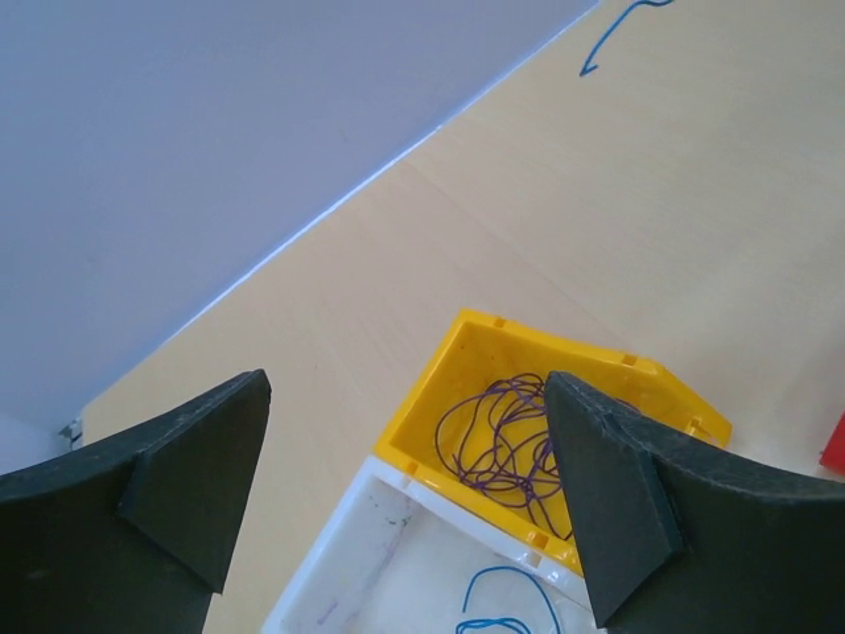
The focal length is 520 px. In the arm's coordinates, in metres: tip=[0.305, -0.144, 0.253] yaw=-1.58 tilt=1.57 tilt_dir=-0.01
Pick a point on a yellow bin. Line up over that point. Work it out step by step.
Yellow bin: pixel (485, 349)
Spot straight below the gripper: (541, 535)
Gap right in the image ≈ -0.026 m
Gap up in the image ≈ 0.142 m
Image right, in the arm's axes = (cos(yaw), sin(yaw)) = (cos(-1.58), sin(-1.58)) = (-0.009, -1.000)
Image up, in the arm's axes = (-sin(yaw), cos(yaw)) = (1.000, -0.009)
Move = gap right · image right + gap up · image up = -0.026 · (-0.009, -1.000) + 0.142 · (1.000, -0.009) = (0.142, 0.025) m
Target = tip + move = (0.305, -0.144) + (0.142, 0.025) = (0.447, -0.119) m
Length of the move = √(0.142² + 0.025²) = 0.144 m
Lined up before moving (within 0.02 m)? 0.144 ≥ 0.02, so no
